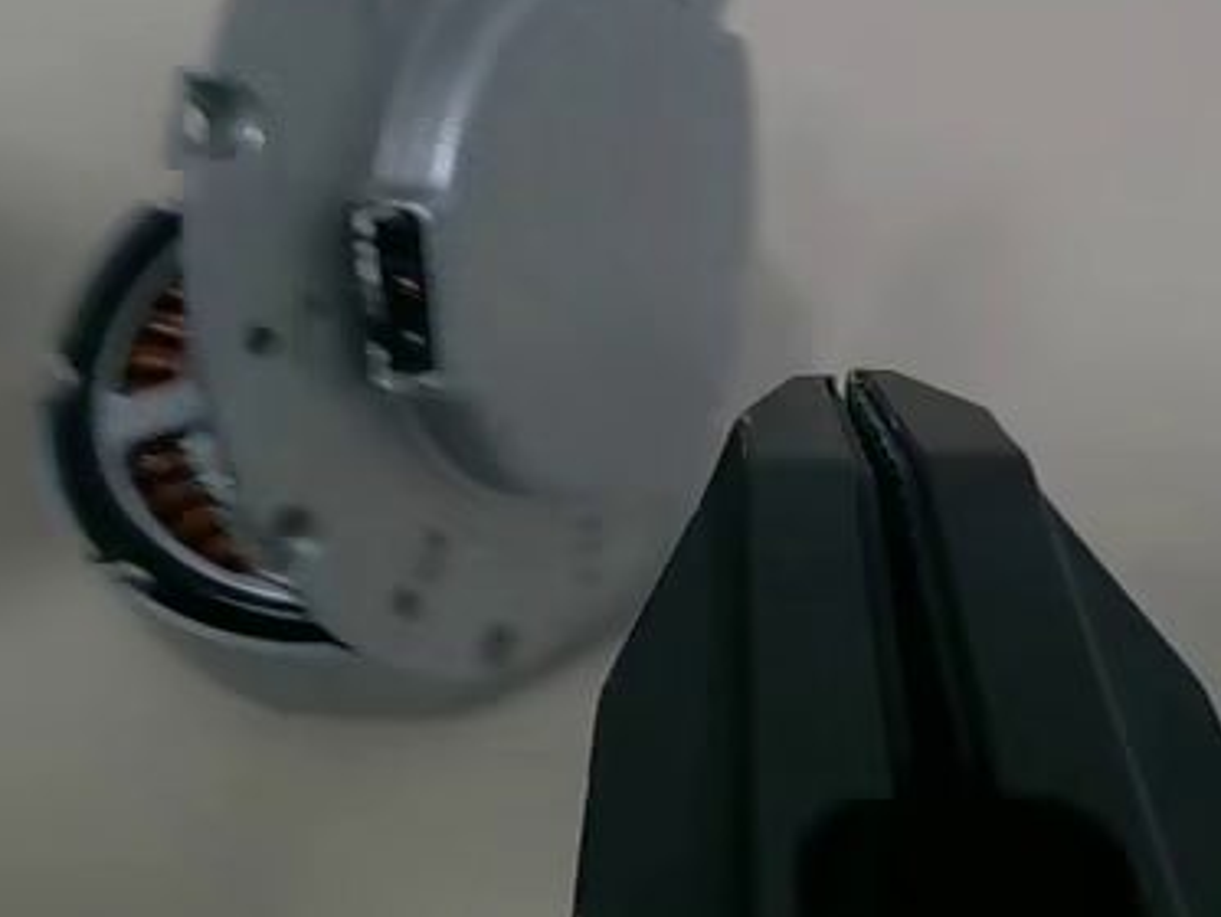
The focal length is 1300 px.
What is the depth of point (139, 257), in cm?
19.4
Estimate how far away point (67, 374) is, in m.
0.185
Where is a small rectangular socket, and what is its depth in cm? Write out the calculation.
Location: (397, 293)
Edges: (385, 206), (402, 378)
Size in the image = sqrt((402 - 385)^2 + (378 - 206)^2) = 173 px
Actual size ≈ 1.6 cm
Depth = focal length * actual size / size in the image = 1300 * 1.6 / 173 = 12.0 cm
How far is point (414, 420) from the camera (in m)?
0.126
